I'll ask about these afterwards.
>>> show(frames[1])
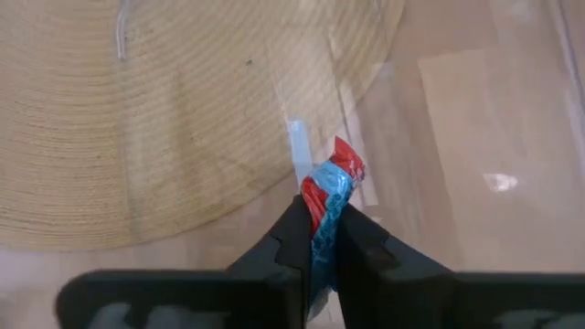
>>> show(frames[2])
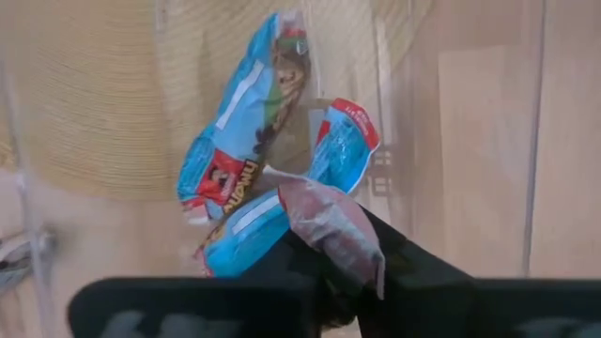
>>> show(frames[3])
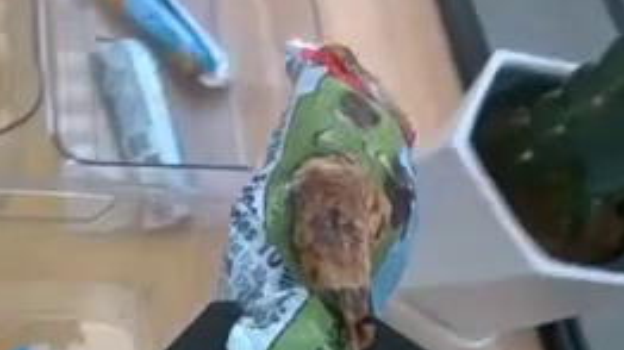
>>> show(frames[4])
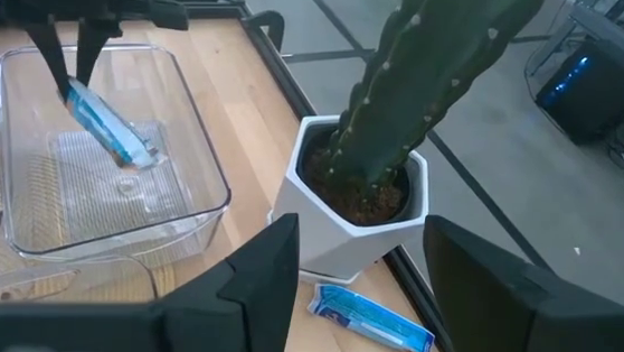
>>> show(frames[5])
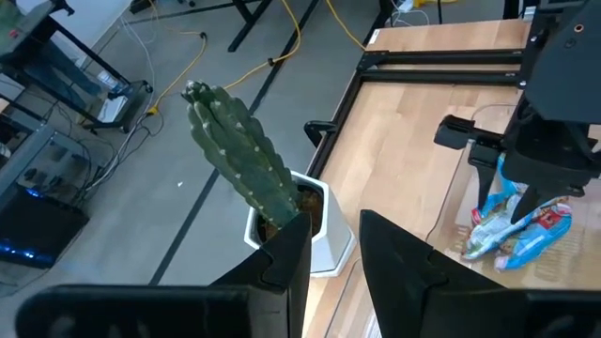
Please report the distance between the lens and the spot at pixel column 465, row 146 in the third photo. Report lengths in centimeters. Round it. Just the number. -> 39
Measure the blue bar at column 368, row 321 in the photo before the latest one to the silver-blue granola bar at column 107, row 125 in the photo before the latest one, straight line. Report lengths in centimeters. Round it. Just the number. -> 30
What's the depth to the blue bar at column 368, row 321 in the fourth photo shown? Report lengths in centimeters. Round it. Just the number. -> 36
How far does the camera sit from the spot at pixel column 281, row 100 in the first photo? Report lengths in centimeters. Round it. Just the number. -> 16
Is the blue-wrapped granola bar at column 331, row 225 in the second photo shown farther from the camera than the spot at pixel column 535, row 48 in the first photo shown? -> No.
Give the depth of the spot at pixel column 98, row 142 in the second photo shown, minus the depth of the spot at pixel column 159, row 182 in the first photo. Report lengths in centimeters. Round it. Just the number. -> 3
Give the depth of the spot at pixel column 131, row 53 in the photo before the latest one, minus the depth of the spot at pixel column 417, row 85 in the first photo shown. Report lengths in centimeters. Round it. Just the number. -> 37
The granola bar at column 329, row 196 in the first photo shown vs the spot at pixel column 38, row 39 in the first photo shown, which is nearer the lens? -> granola bar at column 329, row 196 in the first photo shown
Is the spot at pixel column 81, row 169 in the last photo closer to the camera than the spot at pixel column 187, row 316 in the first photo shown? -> No.
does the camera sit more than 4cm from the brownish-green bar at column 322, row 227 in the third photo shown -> Yes.
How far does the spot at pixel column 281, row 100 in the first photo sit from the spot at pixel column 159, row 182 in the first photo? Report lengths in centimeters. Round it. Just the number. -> 8
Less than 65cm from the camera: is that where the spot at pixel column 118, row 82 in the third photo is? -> Yes.
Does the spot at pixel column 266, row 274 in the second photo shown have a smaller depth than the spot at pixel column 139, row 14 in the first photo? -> Yes.
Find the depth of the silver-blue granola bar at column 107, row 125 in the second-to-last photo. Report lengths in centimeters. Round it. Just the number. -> 31
